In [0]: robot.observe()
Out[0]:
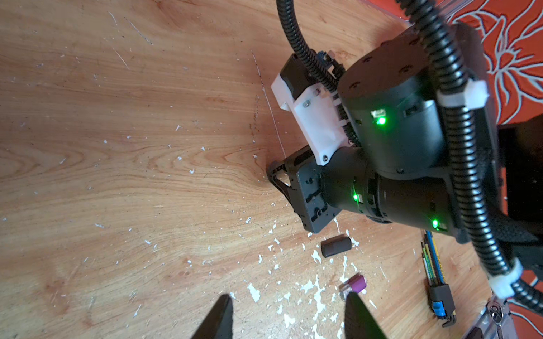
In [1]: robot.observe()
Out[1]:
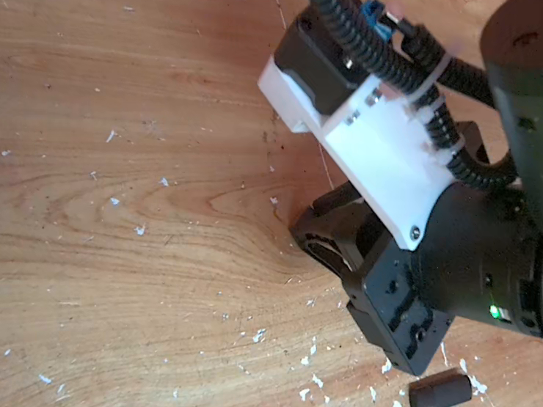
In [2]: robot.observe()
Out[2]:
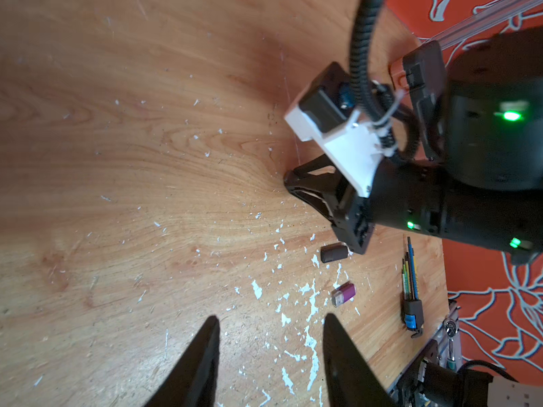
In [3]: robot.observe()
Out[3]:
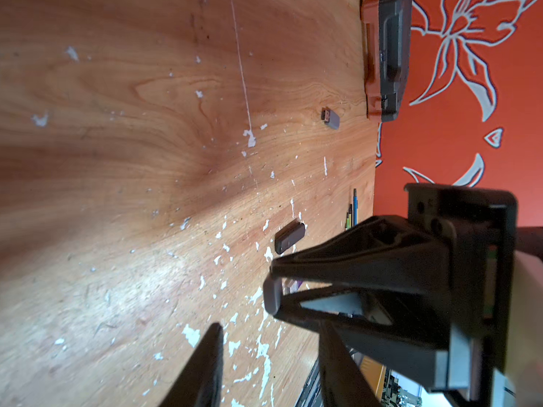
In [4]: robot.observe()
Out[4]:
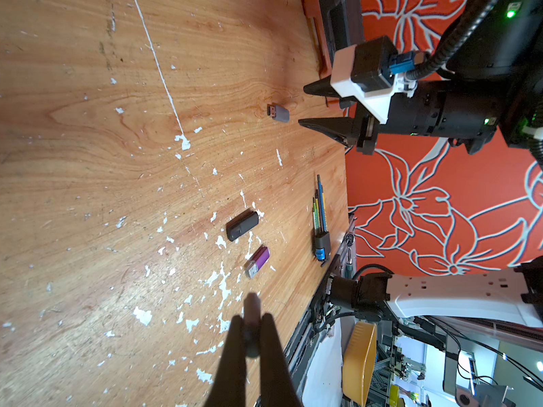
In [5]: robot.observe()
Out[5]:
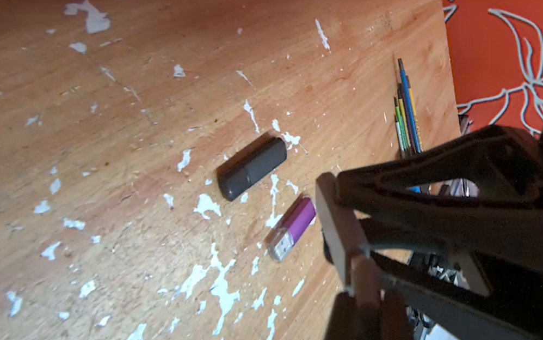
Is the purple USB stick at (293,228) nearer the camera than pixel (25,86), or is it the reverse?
pixel (25,86)

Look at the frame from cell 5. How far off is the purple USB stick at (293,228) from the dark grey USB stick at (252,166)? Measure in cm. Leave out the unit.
6.1

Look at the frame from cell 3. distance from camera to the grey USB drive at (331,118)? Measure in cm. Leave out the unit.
32.4

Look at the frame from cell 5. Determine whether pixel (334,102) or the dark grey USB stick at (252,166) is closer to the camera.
dark grey USB stick at (252,166)

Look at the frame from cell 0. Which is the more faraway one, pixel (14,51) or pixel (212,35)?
pixel (212,35)

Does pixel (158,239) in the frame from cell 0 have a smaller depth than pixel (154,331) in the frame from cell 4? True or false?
False

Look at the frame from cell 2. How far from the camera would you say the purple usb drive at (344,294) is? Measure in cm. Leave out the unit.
33.1

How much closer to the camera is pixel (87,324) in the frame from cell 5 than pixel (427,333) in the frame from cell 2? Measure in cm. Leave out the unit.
33.7

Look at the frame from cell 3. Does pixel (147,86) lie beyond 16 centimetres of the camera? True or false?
False

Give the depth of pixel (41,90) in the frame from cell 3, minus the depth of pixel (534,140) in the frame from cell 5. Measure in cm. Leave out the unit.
-5.9

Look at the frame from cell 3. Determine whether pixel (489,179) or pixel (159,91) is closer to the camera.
pixel (159,91)

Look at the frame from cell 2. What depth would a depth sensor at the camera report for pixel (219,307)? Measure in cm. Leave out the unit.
22.0

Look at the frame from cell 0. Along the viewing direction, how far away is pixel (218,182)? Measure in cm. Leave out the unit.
27.7

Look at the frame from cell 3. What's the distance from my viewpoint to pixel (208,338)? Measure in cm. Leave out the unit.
8.5

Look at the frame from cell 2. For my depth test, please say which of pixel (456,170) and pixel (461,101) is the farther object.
pixel (456,170)

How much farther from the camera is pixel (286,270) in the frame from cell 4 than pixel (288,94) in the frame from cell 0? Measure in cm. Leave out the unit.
16.7

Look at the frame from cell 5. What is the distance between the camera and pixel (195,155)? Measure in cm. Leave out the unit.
22.5

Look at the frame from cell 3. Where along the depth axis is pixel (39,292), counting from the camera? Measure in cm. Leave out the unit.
9.7

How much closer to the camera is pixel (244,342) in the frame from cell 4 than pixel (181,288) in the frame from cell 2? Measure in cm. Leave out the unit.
11.8

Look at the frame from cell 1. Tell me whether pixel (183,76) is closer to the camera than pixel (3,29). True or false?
False

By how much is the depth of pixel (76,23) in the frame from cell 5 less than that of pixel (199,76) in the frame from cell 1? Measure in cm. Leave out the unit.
12.1

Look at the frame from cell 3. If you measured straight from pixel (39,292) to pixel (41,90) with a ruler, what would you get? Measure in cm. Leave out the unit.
7.2

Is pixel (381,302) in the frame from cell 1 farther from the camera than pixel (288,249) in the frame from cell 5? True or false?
False

